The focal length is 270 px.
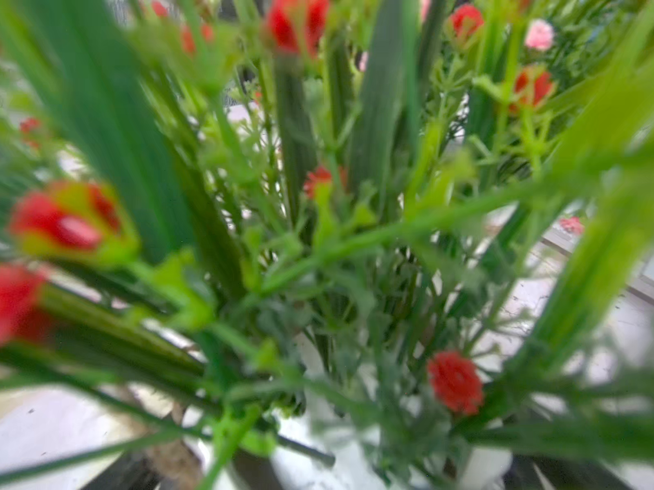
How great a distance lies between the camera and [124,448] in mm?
72

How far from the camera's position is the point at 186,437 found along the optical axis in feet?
0.278

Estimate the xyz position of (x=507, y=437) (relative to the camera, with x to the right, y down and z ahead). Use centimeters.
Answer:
(4.1, 4.1, 6.0)

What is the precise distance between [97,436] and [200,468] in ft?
0.266

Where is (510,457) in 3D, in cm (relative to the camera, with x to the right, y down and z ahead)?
(5.4, 5.8, 7.8)

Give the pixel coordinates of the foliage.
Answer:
[127, 148]

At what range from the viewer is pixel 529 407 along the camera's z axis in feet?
0.219

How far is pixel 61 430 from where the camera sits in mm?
139

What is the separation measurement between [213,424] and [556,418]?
7.9 cm

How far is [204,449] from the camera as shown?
92 mm

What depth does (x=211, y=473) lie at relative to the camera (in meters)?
0.075

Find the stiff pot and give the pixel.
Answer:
(302,471)

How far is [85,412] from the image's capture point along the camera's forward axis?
144 mm

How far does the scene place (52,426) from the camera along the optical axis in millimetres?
140
